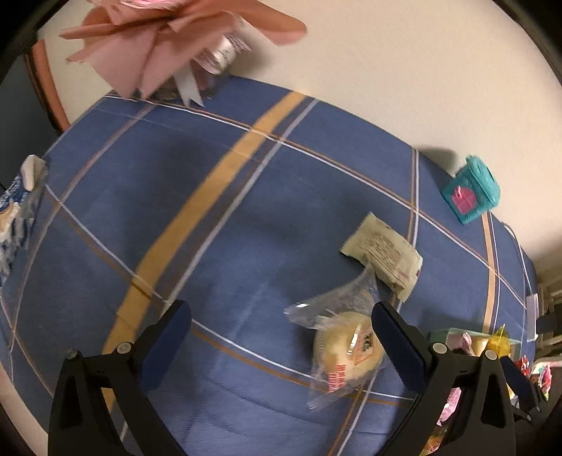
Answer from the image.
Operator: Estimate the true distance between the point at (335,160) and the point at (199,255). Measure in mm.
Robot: 197
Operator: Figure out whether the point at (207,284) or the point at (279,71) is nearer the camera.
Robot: point at (207,284)
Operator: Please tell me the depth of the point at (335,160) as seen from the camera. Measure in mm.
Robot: 254
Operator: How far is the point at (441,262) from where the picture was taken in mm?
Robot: 220
